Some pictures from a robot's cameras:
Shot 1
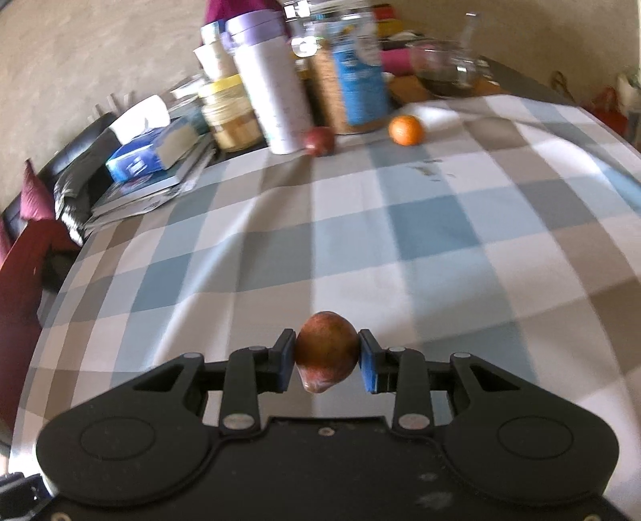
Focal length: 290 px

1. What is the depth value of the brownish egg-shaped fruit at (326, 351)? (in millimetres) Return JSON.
{"estimate_mm": 118}
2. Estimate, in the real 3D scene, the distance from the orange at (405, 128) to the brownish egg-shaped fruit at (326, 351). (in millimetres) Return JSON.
{"estimate_mm": 268}
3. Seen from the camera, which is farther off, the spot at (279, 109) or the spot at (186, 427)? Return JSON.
{"estimate": "spot at (279, 109)"}
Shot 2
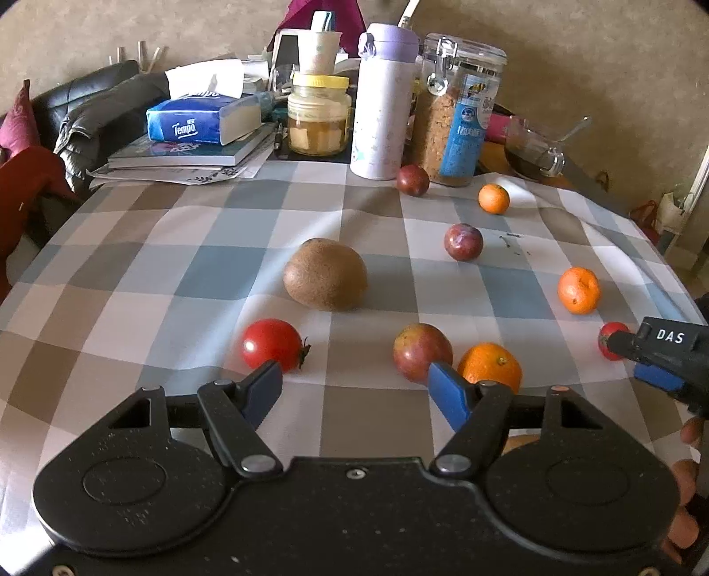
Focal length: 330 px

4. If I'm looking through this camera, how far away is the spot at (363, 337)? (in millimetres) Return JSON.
{"estimate_mm": 222}
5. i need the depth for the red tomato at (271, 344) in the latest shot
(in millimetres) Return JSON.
{"estimate_mm": 179}
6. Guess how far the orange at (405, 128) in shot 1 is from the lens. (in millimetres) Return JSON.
{"estimate_mm": 296}
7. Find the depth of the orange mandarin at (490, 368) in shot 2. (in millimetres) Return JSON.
{"estimate_mm": 175}
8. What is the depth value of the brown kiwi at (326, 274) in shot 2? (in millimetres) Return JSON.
{"estimate_mm": 208}
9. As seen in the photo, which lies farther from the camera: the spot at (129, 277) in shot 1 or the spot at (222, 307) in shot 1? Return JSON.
{"estimate": "spot at (129, 277) in shot 1"}
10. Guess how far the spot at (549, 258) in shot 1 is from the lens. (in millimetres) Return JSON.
{"estimate_mm": 174}
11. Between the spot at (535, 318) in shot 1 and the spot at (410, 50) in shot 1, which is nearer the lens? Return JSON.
{"estimate": "spot at (535, 318) in shot 1"}
